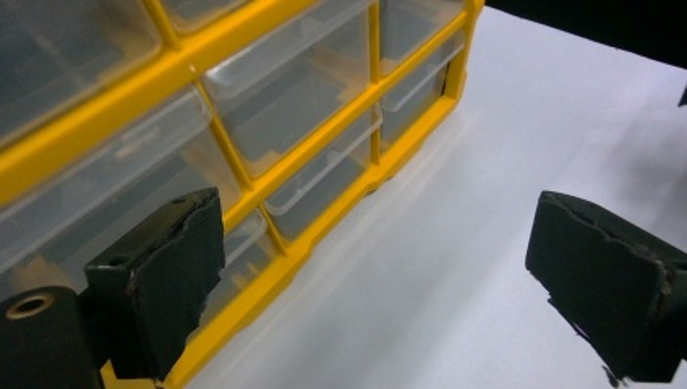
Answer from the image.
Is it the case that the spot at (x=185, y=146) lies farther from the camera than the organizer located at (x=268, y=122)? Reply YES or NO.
NO

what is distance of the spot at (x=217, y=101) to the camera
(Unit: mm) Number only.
161

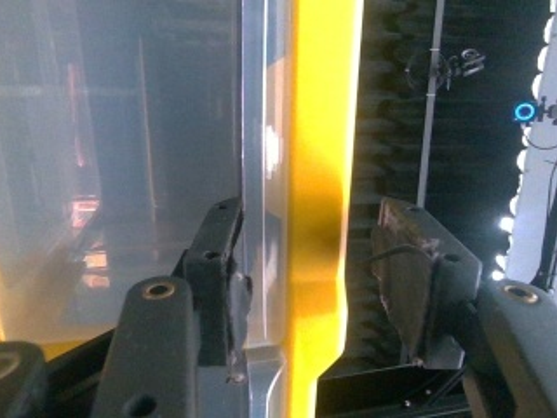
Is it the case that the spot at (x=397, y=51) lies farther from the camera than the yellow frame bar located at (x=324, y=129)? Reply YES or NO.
YES

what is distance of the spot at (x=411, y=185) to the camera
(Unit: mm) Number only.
2213

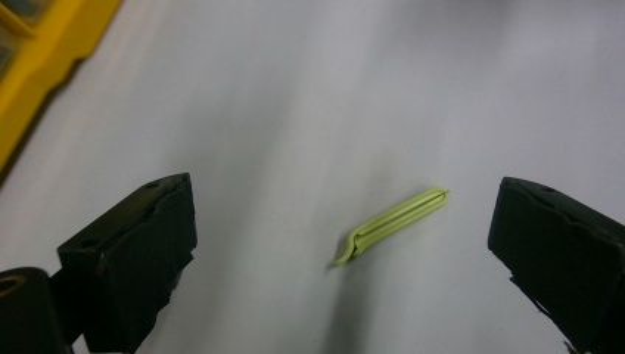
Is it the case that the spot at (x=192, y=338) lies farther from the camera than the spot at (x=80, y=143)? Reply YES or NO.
NO

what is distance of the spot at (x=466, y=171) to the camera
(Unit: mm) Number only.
174

